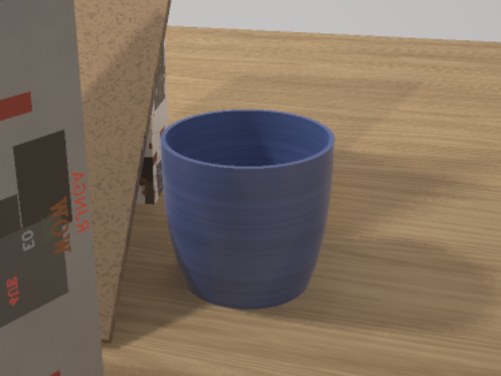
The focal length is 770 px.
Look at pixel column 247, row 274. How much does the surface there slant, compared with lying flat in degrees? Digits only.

80

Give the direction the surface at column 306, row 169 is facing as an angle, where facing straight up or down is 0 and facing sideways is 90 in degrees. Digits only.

90

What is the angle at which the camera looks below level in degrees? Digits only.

24

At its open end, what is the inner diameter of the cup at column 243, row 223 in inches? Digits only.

2.8

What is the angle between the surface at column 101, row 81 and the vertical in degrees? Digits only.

48

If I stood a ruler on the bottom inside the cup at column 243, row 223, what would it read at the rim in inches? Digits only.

2.6

